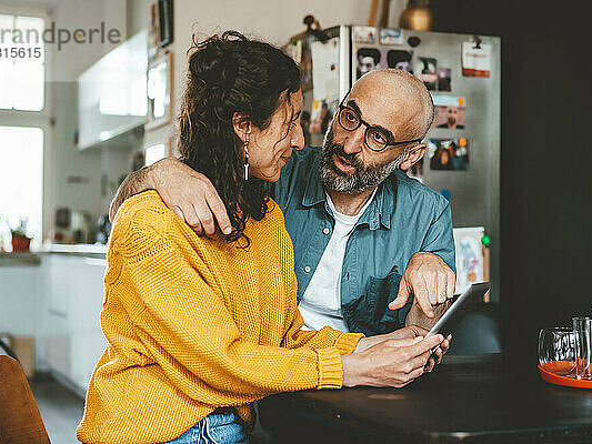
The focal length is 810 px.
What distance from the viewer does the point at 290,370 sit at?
4.56 ft

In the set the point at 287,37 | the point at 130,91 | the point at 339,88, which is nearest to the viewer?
the point at 339,88

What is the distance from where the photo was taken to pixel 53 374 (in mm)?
5305

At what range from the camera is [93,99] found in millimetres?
5657

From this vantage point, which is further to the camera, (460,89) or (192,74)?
(460,89)

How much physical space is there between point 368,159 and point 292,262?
0.43 meters

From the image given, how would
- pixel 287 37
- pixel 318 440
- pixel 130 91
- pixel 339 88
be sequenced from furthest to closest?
pixel 130 91 > pixel 287 37 > pixel 339 88 > pixel 318 440

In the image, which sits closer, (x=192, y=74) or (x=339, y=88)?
(x=192, y=74)

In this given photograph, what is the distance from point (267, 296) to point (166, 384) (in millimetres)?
282

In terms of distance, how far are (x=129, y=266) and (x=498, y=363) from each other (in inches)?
31.6

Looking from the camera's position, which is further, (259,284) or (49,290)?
(49,290)

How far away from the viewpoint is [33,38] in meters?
5.21

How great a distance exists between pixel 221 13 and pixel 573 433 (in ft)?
10.0

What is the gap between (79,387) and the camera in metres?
4.65

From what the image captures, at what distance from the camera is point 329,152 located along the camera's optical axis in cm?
205

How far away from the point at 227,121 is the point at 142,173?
0.85 feet

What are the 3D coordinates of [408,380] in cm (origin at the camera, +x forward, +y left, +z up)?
(143, -20, -28)

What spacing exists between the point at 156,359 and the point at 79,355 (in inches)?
133

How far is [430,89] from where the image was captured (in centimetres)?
329

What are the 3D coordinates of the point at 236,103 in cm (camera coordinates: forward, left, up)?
(153, 11, 22)

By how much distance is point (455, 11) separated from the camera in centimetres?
381

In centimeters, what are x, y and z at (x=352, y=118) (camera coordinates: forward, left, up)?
(201, -14, 26)

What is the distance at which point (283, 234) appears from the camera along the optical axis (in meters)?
1.72
